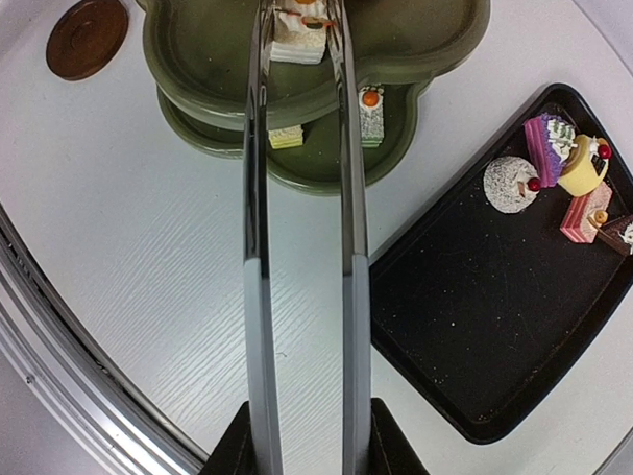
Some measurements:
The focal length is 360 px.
Camera-to-surface at (330,288) range?
roughly 31.8 centimeters
How far are the surface at (373,120) and the surface at (189,418) from each other?
roughly 33.2 centimeters
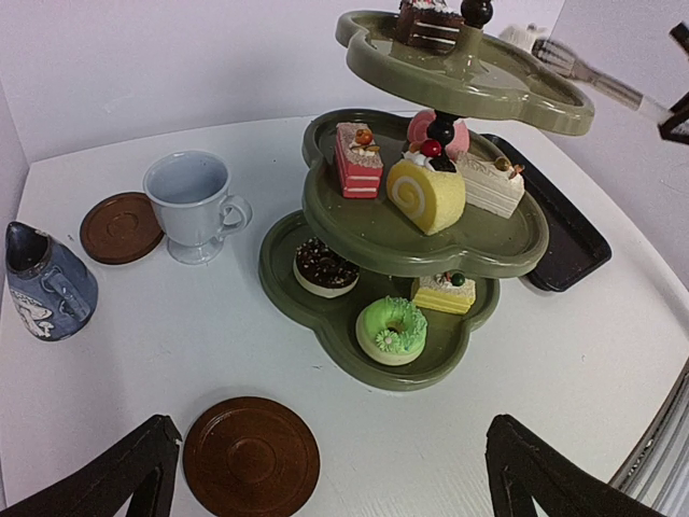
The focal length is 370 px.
Camera-to-surface at (256,476) range?
roughly 24.6 centimeters
How far are the surface at (13,255) and the surface at (517,494) from each other?
roughly 39.5 centimeters
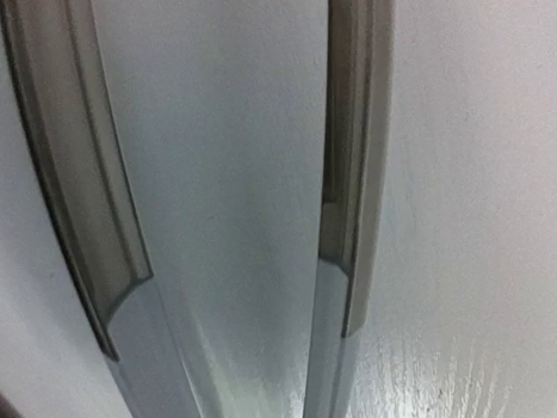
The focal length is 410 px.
Camera-to-surface at (508,177) range?
roughly 8.5 centimeters
How far are the surface at (527,391) and the surface at (307,290) from each other?
roughly 10.0 centimeters
